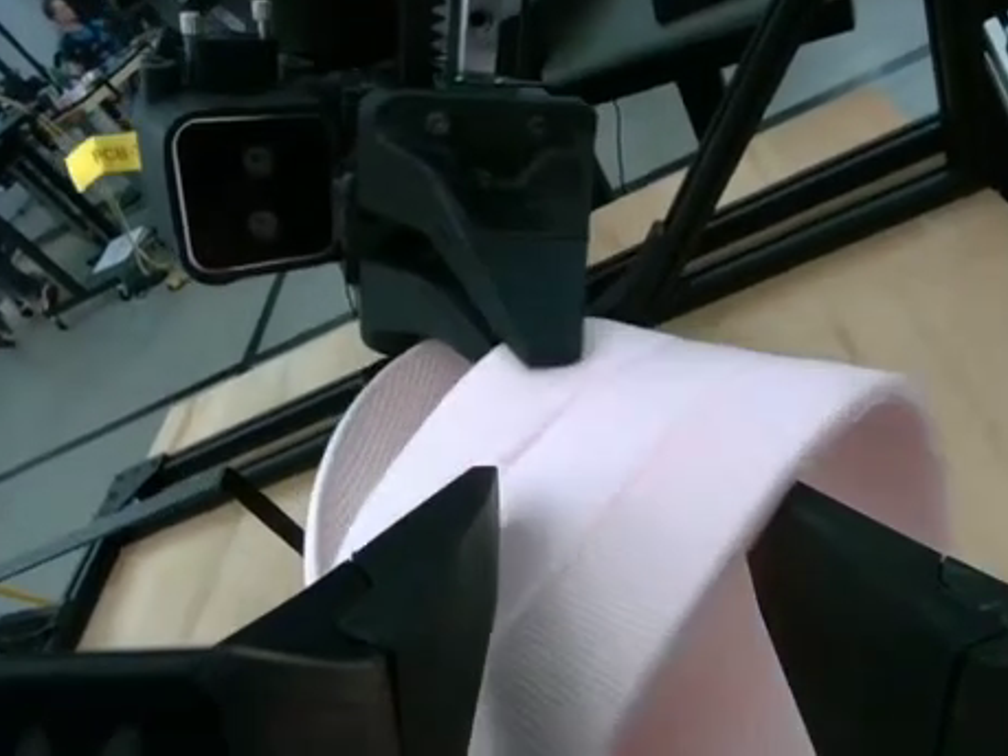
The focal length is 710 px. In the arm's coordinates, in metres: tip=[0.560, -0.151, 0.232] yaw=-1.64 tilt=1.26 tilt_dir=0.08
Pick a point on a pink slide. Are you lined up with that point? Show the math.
Pink slide: pixel (653, 445)
Spot straight below the gripper: (614, 491)
Gap right in the image: about 0.008 m
Gap up in the image: about 0.003 m
Image right, in the arm's axes = (cos(yaw), sin(yaw)) = (cos(-1.64), sin(-1.64)) = (-0.069, -0.998)
Image up, in the arm's axes = (-sin(yaw), cos(yaw)) = (0.998, -0.069)
Move = gap right * image right + gap up * image up = 0.008 * (-0.069, -0.998) + 0.003 * (0.998, -0.069) = (0.002, -0.008) m
Goal = tip + move = (0.560, -0.151) + (0.002, -0.008) = (0.562, -0.159) m
Length of the move = sqrt(0.002^2 + (-0.008)^2) = 0.008 m
Lined up (within 0.02 m)? 0.008 < 0.02, so yes
